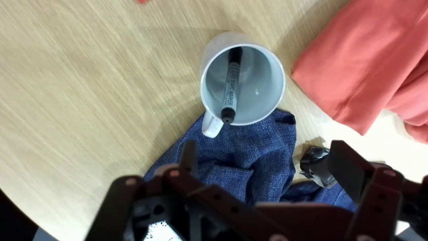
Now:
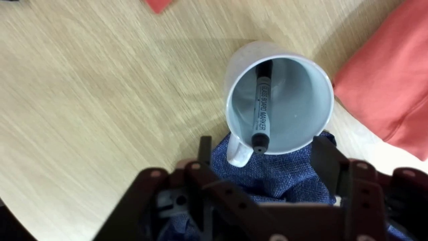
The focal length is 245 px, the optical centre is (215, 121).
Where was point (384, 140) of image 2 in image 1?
[333, 118]
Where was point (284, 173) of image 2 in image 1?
[251, 146]
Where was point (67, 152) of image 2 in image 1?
[55, 129]
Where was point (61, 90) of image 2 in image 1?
[50, 70]
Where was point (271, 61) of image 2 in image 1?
[241, 50]
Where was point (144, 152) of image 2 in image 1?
[128, 129]
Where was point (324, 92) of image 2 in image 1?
[279, 75]
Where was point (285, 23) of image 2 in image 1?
[253, 17]
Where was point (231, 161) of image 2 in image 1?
[205, 132]
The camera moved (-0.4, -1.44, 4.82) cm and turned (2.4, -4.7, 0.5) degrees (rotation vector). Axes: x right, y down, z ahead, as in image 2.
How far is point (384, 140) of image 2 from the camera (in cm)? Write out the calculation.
In image 1: (333, 118)
Lens distortion: small
With the camera's turn undone = (333, 118) rotated by (-2.4, 4.7, -0.5) degrees = (359, 127)
Shift in x = 359 - 384 = -25 px
Pixels from centre = 359 - 215 = 144 px
Depth = (focal length * move right - pixels from centre * move ahead) / shift = (245 * (-0.4) - 144 * 4.82) / (-25) = (-98 - 694.08) / (-25) = -792.08 / (-25) = 31.7 cm
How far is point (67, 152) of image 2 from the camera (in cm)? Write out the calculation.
In image 1: (55, 129)
Lens distortion: small
With the camera's turn undone = (55, 129) rotated by (-2.4, 4.7, -0.5) degrees = (82, 140)
Shift in x = 82 - 67 = 15 px
Pixels from centre = 82 - 215 = -133 px
Depth = (focal length * move right - pixels from centre * move ahead) / shift = (245 * (-0.4) - (-133) * 4.82) / 15 = (-98 - (-641.06)) / 15 = 543.06 / 15 = 36.2 cm
